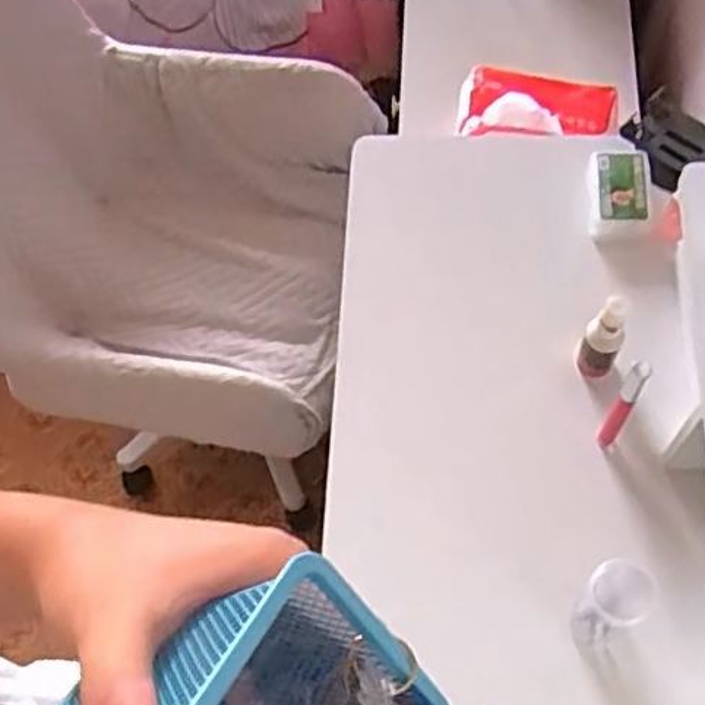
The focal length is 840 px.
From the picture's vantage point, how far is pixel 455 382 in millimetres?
734

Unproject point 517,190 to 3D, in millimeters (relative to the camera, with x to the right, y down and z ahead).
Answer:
(155, -152, 804)

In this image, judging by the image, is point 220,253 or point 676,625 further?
point 220,253

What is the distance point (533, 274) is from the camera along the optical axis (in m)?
0.77

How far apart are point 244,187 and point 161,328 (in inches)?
9.72

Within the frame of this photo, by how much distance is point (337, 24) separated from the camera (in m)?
1.45

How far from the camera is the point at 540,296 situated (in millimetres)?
757

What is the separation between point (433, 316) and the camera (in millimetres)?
760

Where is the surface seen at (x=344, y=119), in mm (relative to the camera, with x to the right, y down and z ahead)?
(-10, -310, 1151)

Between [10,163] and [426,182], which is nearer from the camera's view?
[426,182]

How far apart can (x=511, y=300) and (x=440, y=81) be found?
71.2 centimetres

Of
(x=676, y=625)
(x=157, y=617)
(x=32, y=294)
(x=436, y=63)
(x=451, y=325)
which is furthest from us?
(x=436, y=63)

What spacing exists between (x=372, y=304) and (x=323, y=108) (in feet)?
1.58

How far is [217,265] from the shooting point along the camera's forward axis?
1145 millimetres

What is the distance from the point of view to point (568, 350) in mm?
731

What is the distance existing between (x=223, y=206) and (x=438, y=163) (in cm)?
48.9

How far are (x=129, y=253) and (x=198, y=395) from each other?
294 mm

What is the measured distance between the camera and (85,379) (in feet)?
3.14

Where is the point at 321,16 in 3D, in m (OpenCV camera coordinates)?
(-0.051, -0.552, 1.436)

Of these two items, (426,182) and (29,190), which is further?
(29,190)

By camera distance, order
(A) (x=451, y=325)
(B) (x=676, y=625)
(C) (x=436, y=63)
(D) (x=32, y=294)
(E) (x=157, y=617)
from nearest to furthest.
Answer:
(E) (x=157, y=617), (B) (x=676, y=625), (A) (x=451, y=325), (D) (x=32, y=294), (C) (x=436, y=63)

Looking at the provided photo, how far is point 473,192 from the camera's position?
0.81 m

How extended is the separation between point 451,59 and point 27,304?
2.435ft
